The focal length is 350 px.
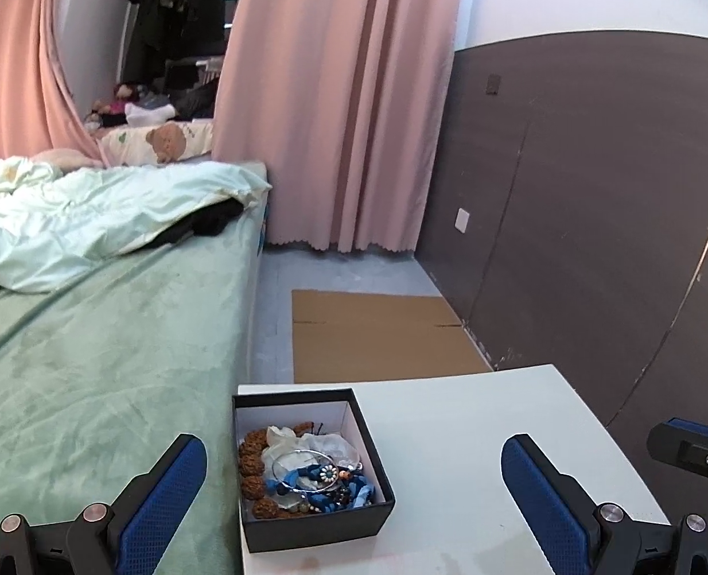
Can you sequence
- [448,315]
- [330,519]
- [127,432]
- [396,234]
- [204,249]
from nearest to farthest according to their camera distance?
1. [330,519]
2. [127,432]
3. [204,249]
4. [448,315]
5. [396,234]

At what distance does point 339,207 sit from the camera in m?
1.644

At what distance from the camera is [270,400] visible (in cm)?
27.2

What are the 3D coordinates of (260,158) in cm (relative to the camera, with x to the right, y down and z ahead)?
(-42.5, -60.2, 151.6)

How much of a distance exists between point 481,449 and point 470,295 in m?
1.084

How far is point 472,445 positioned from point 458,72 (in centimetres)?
167.9

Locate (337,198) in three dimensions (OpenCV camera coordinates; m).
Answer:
(-0.075, -0.421, 1.625)

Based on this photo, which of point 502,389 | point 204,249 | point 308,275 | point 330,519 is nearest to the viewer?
point 330,519

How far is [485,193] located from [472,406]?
108.1cm

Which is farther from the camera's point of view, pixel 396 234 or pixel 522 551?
pixel 396 234

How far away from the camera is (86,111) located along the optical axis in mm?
1463

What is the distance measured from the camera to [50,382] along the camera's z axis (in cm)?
28.3

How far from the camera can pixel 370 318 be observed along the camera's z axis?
1.330 m

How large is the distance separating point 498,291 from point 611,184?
0.570 meters

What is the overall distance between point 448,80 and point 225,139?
1.070m

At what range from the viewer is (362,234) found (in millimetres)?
1733

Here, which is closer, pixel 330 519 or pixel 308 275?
pixel 330 519

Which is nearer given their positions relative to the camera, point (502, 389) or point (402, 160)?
point (502, 389)

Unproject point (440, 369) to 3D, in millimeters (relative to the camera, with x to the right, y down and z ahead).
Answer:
(286, 265, 1110)

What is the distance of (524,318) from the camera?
1.009m

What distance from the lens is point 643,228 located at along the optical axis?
58.8 cm

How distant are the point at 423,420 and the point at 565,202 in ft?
2.699

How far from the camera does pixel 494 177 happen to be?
1201 mm
